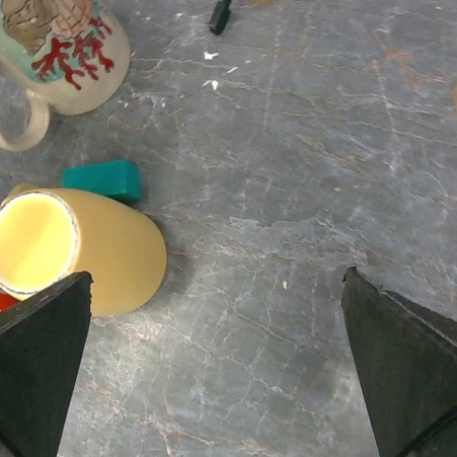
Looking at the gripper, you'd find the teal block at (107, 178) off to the left in this shot.
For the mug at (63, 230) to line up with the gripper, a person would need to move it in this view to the right.
